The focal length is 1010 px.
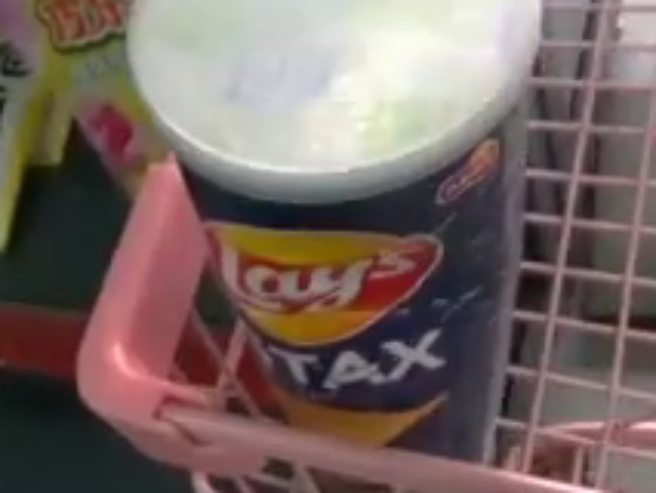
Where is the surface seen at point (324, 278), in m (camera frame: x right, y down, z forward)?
(-0.001, 0.006, 0.188)

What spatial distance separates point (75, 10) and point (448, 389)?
31.7cm

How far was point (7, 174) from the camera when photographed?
0.602 m

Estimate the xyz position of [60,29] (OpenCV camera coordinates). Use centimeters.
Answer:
(-13.1, -10.4, 49.3)

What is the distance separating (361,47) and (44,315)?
0.433 m

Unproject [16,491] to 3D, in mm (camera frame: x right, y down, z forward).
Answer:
(-311, 244, 962)

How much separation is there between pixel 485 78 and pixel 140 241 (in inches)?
5.19

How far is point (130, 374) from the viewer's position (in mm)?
246

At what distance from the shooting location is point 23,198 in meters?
0.610

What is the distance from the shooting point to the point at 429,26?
16.6 cm

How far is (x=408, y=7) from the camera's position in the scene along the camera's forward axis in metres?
0.168

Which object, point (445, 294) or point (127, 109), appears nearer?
point (445, 294)

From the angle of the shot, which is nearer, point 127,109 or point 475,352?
point 475,352

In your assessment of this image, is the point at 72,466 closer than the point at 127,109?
No

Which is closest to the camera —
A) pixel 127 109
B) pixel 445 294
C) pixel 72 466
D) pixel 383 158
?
pixel 383 158

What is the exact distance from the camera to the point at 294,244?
0.586 feet

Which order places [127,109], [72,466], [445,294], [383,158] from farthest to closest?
[72,466]
[127,109]
[445,294]
[383,158]

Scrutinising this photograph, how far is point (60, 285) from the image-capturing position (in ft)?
1.851

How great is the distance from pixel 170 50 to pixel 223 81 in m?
0.012

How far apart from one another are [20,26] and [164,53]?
1.186 ft

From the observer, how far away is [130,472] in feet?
3.078

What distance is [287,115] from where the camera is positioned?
0.530ft

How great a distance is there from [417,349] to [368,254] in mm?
46
